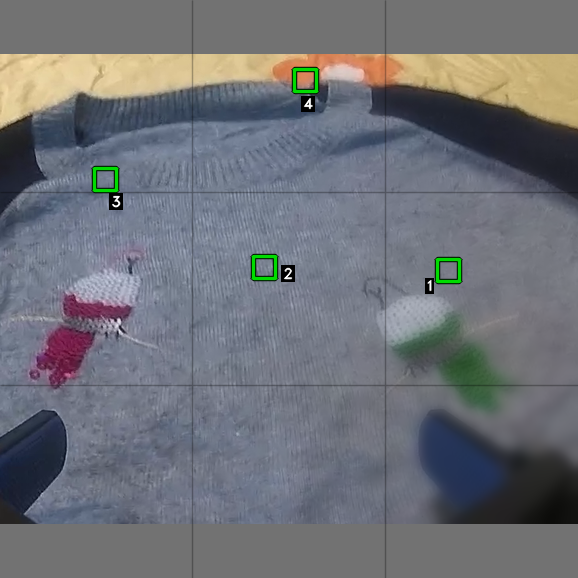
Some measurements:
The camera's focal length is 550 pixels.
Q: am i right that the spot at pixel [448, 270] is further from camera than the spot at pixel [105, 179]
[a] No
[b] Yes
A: a
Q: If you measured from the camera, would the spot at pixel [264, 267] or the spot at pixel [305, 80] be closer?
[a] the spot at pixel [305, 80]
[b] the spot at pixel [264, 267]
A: b
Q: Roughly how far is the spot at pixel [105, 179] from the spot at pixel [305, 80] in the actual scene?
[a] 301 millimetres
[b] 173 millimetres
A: b
